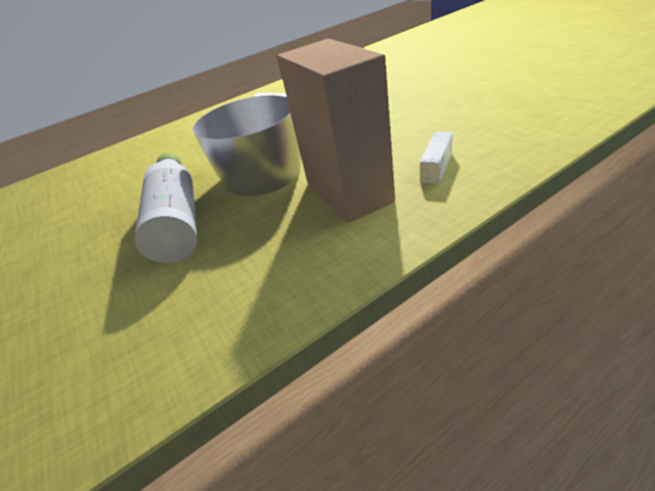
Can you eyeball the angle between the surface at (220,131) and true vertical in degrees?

~6°

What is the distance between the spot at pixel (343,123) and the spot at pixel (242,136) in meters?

~0.12 m

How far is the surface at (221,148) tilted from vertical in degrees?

~3°

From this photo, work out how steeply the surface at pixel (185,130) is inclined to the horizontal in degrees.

~0°

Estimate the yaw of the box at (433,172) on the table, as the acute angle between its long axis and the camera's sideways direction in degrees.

~65°

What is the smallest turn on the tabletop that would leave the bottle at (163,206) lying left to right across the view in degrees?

~72°

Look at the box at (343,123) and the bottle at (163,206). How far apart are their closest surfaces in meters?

~0.12 m

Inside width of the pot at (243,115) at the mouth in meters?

~0.11 m

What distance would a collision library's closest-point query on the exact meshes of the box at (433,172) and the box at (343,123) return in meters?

~0.04 m

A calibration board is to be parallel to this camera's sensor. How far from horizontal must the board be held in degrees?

~50°

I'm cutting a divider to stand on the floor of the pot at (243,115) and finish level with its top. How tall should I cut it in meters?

~0.07 m

